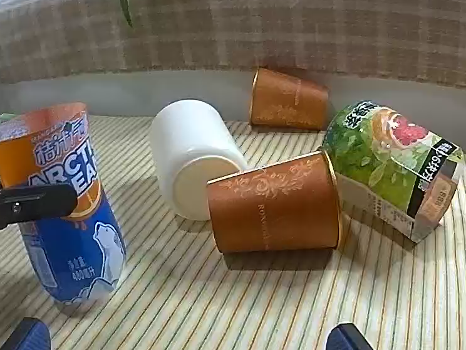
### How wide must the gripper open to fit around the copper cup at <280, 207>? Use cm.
About 6 cm.

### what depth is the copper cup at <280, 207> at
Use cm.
24 cm or so.

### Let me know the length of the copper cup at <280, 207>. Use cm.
Somewhere around 8 cm.

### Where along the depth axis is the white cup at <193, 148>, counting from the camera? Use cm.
Roughly 28 cm.

